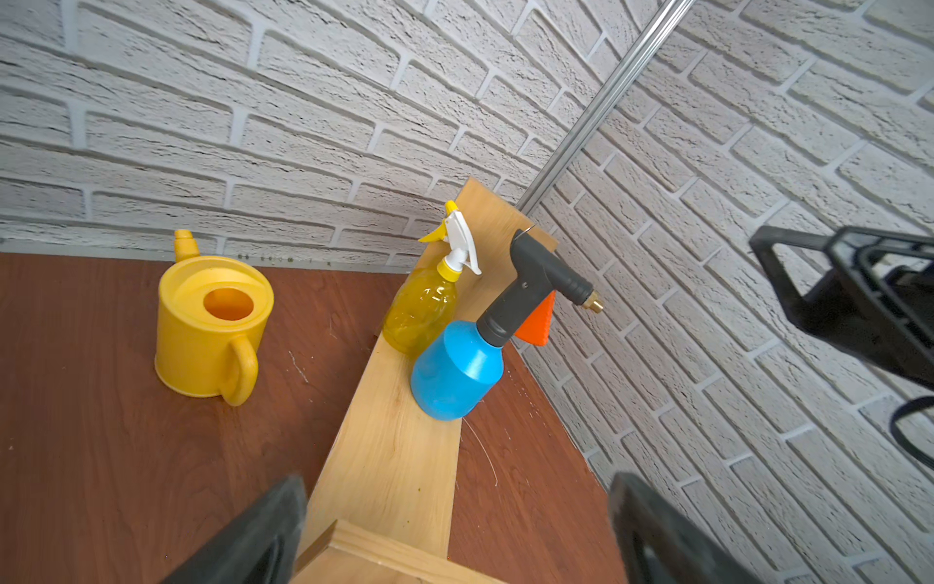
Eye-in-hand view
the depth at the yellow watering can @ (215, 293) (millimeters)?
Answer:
331 mm or so.
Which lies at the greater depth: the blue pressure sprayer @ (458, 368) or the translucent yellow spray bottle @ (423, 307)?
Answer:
The translucent yellow spray bottle, I'd say.
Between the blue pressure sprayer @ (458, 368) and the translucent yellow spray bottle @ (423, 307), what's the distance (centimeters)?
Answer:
Around 10.2 cm, point to point.
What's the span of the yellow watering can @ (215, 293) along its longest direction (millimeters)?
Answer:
Probably 149 mm.
